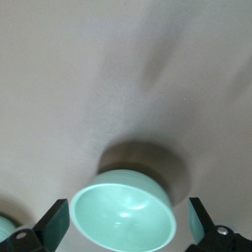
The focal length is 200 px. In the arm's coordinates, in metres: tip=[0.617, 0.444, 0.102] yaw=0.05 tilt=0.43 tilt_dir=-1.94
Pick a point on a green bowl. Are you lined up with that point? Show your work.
Green bowl: pixel (123, 215)
Where the gripper would land: (148, 135)
Offset right in the picture ~ -0.032 m
Offset up in the picture ~ -0.121 m
Picture right, in the arm's axes = (cos(yaw), sin(yaw)) = (cos(0.05), sin(0.05)) = (0.999, 0.050)
Picture up, in the arm's axes = (-sin(yaw), cos(yaw)) = (-0.050, 0.999)
Move = offset right * picture right + offset up * picture up = -0.032 * (0.999, 0.050) + (-0.121) * (-0.050, 0.999) = (-0.026, -0.122) m
New position = tip + move = (0.617, 0.444) + (-0.026, -0.122) = (0.591, 0.322) m
Distance to move = sqrt((-0.026)**2 + (-0.122)**2) = 0.125 m
Lined up (within 0.02 m)? 0.125 >= 0.02, so no
